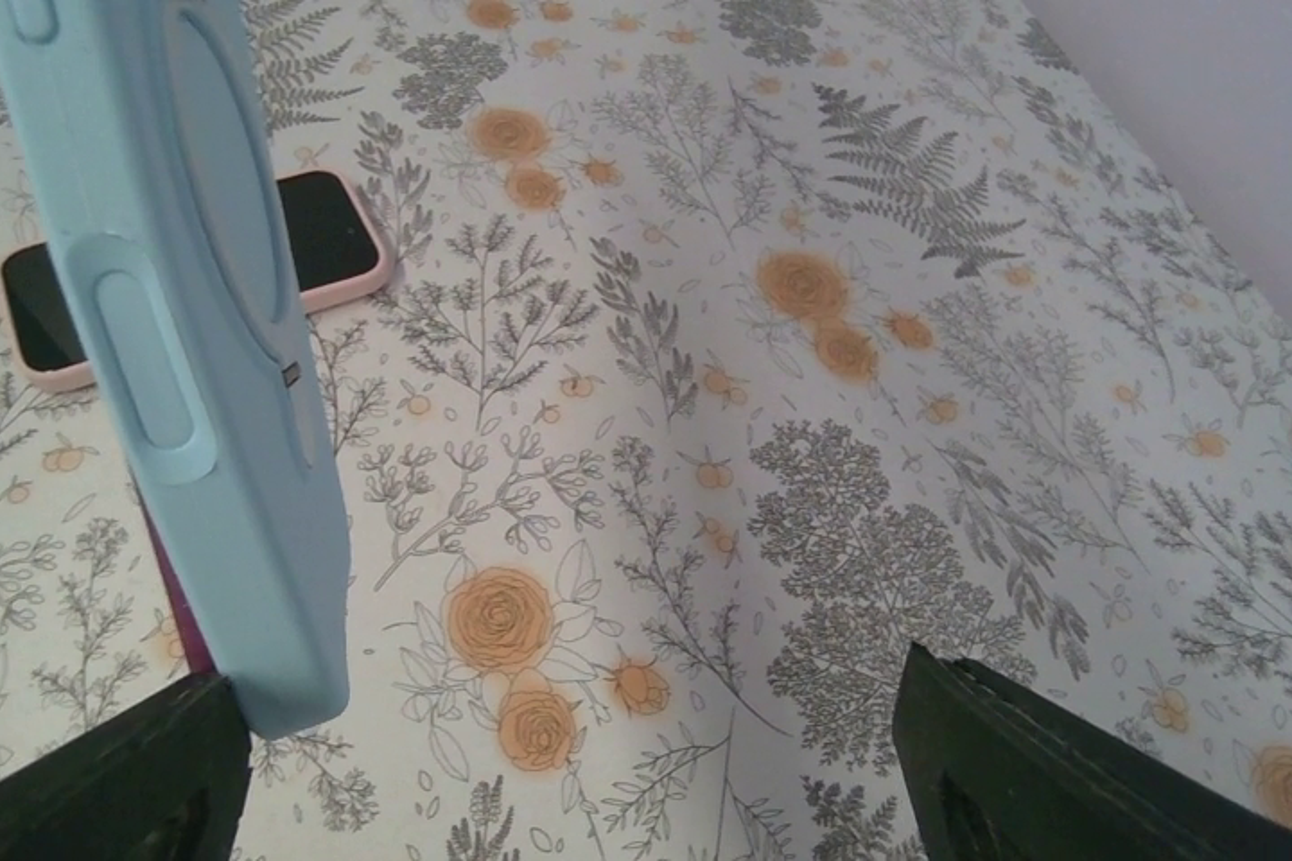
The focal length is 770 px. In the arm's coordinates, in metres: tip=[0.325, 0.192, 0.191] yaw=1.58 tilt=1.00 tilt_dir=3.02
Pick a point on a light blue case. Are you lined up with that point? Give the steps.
Light blue case: pixel (124, 70)
Where the gripper would land if it went straight down: (492, 827)
Error right in the picture ≈ -0.057 m
Error up in the picture ≈ 0.052 m
Picture right, in the arm's axes = (cos(yaw), sin(yaw)) = (cos(1.58), sin(1.58)) = (-0.009, 1.000)
Picture up, in the arm's axes = (-sin(yaw), cos(yaw)) = (-1.000, -0.009)
Move = error right × picture right + error up × picture up = -0.057 × (-0.009, 1.000) + 0.052 × (-1.000, -0.009) = (-0.051, -0.057) m
Goal = tip + move = (0.325, 0.192) + (-0.051, -0.057) = (0.274, 0.135) m
Distance to move = √((-0.051)² + (-0.057)²) = 0.076 m
Lined up (within 0.02 m)? 0.076 ≥ 0.02, so no
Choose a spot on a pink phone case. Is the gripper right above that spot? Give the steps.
Pink phone case: pixel (54, 381)
Where the gripper would land if it went straight down: (492, 827)
Error right in the picture ≈ -0.181 m
Error up in the picture ≈ 0.152 m
Picture right, in the arm's axes = (cos(yaw), sin(yaw)) = (cos(1.58), sin(1.58)) = (-0.009, 1.000)
Picture up, in the arm's axes = (-sin(yaw), cos(yaw)) = (-1.000, -0.009)
Move = error right × picture right + error up × picture up = -0.181 × (-0.009, 1.000) + 0.152 × (-1.000, -0.009) = (-0.150, -0.182) m
Goal = tip + move = (0.325, 0.192) + (-0.150, -0.182) = (0.175, 0.010) m
Distance to move = √((-0.150)² + (-0.182)²) = 0.236 m
Lined up (within 0.02 m)? 0.236 ≥ 0.02, so no
